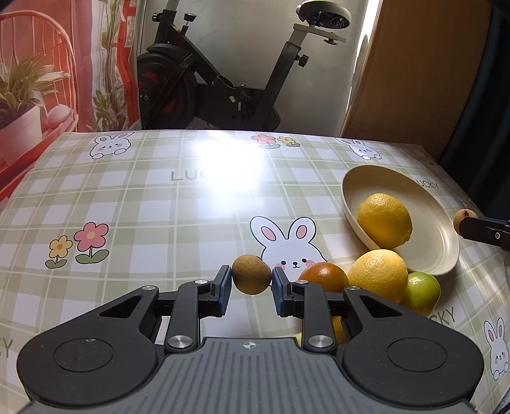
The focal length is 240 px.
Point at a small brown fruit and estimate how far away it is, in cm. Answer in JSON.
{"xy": [250, 272], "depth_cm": 13.4}
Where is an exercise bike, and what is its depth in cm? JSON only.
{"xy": [171, 94], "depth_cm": 95.6}
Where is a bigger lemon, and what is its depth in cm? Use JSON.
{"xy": [385, 219], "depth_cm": 20.5}
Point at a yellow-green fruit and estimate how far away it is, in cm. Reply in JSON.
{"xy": [422, 294], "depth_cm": 15.9}
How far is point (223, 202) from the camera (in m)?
0.259
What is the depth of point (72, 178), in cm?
25.6
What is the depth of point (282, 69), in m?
0.784
